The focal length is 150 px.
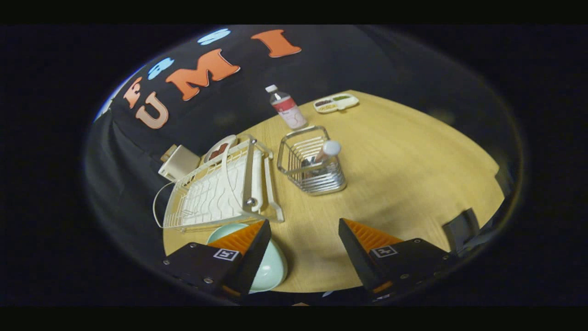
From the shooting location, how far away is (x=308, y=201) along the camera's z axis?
26.9 cm

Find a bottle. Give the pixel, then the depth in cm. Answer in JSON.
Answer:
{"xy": [285, 108], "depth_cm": 38.8}

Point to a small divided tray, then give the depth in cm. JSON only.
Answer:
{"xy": [336, 102], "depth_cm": 47.0}

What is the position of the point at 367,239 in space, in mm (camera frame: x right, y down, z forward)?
(52, 58, 94)

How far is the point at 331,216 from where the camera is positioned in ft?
0.754

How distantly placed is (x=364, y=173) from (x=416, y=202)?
4.50 inches

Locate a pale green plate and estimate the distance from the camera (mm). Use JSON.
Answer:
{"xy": [271, 269], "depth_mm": 194}

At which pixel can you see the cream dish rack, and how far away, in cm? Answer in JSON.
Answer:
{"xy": [220, 191], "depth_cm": 38.6}

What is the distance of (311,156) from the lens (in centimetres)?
31.8

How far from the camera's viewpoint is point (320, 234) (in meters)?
0.216

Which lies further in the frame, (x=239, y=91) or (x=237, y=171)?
(x=239, y=91)

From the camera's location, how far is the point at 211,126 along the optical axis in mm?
693

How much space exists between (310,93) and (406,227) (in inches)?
28.38

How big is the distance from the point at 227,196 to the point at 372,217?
1.104 feet

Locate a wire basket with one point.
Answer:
(312, 168)

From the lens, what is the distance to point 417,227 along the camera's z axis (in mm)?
152

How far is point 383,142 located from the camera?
0.924ft

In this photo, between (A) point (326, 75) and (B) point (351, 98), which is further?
(A) point (326, 75)

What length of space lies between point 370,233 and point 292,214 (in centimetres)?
17.9

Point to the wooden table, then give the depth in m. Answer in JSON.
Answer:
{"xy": [413, 174], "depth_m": 0.205}

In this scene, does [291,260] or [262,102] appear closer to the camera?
[291,260]

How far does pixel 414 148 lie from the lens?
0.764ft

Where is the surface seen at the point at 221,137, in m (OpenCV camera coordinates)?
(-0.439, -0.224, 0.759)
